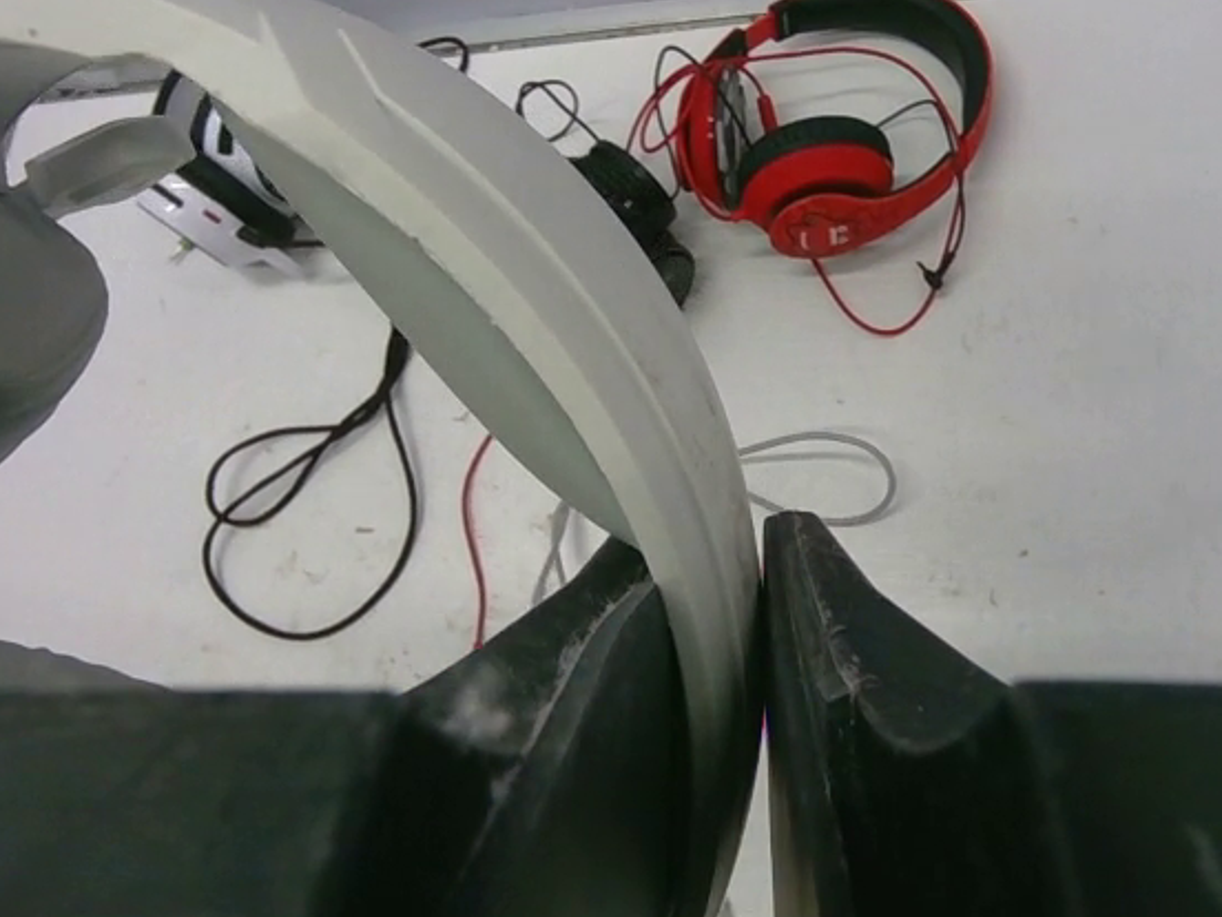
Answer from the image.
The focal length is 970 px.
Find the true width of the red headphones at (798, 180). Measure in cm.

Approx. 19.9 cm

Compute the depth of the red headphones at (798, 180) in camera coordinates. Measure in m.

Approx. 0.522 m

